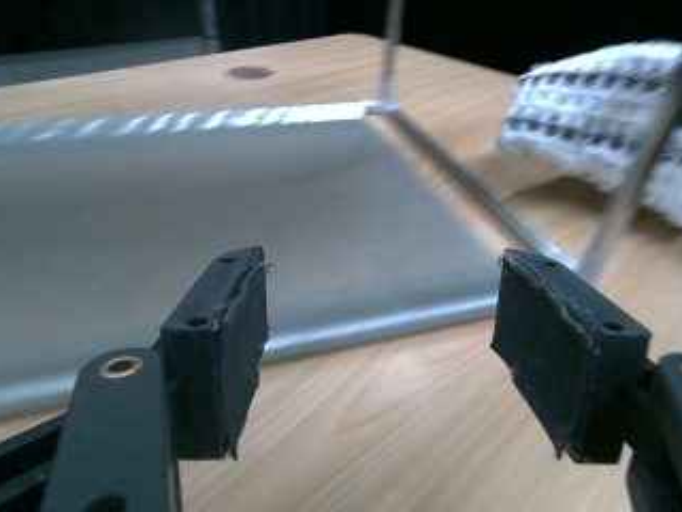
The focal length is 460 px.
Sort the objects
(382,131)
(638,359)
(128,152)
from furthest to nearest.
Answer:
(382,131) → (128,152) → (638,359)

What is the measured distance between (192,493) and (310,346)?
0.235 feet

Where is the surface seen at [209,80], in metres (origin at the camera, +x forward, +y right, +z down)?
(0.479, -0.136, -0.183)

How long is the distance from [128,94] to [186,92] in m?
0.052

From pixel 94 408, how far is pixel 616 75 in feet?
1.038

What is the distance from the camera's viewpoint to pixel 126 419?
5.6cm

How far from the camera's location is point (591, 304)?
0.250 ft

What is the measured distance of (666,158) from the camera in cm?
27.0

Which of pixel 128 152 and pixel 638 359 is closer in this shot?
pixel 638 359

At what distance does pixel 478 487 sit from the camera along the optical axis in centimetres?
15.2

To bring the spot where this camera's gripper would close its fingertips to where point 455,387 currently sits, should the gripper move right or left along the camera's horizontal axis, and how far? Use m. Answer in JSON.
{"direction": "right", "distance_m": 0.036}

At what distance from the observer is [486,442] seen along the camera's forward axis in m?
0.166

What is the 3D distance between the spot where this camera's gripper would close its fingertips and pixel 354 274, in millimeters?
124

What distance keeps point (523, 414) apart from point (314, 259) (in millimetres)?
124

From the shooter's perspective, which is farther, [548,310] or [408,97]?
[408,97]

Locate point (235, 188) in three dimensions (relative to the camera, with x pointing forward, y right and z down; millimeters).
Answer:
(299, -68, -43)

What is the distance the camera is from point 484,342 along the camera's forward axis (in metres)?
0.205

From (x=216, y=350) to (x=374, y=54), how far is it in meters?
0.602

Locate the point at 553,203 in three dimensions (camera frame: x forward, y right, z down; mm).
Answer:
(308, 141, -35)

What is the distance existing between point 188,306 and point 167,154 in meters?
0.288

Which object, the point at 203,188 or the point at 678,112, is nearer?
the point at 678,112

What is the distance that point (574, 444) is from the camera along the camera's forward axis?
0.074 metres

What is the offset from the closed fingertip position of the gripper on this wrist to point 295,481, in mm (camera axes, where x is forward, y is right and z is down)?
(37, -24, 66)

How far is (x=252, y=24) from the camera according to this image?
81.57 inches

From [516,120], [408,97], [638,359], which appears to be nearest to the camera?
[638,359]

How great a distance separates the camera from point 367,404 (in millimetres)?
176

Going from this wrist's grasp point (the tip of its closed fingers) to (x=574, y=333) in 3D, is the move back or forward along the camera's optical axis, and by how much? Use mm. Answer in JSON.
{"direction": "back", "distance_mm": 40}
